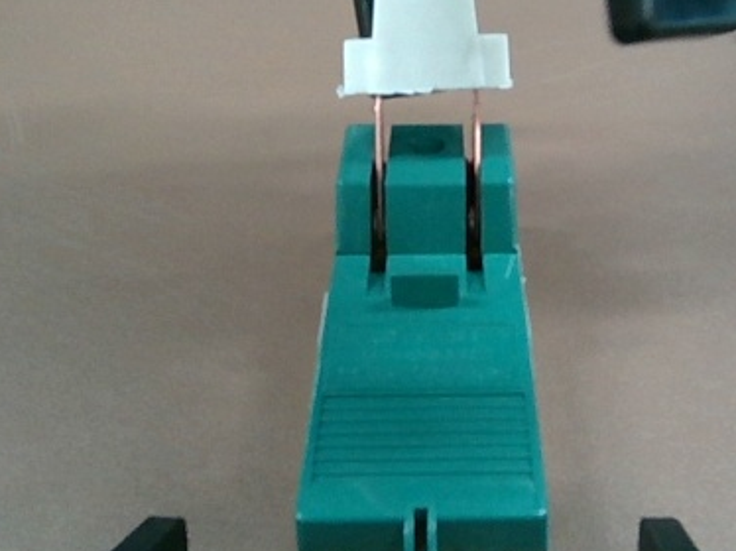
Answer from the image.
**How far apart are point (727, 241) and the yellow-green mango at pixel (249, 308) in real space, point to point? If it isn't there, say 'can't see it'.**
can't see it

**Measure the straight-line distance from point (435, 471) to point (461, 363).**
0.025 m

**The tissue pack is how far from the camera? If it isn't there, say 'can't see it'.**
can't see it

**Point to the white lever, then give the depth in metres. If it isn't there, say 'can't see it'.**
(426, 36), 0.171 m

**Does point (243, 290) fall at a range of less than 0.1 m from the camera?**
No

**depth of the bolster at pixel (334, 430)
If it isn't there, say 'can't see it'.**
can't see it

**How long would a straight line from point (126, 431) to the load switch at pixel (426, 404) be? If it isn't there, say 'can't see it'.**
0.079 m

